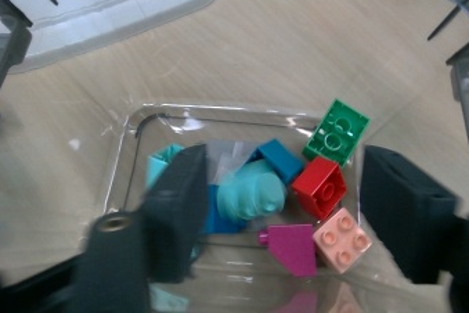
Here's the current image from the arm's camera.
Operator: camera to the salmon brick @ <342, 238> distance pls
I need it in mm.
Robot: 203 millimetres
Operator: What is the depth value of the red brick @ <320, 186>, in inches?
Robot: 8.0 inches
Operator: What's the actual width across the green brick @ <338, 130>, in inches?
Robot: 1.3 inches
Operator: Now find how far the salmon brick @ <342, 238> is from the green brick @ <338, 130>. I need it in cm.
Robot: 7.9 centimetres
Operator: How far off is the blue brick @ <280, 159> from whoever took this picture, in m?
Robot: 0.221 metres
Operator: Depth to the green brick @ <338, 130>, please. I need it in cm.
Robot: 22.9 centimetres
